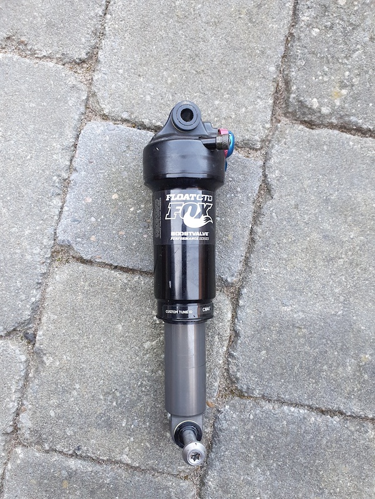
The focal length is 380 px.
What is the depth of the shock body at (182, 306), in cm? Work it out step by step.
Opposite edges: (198, 107), (171, 430)
Actual span: about 20.6 cm
Span in the image = sqrt((198 - 171)^2 + (430 - 107)^2) = 324 px
Depth = focal length * actual span / span in the image = 380 * 20.6 / 324 = 24.2 cm
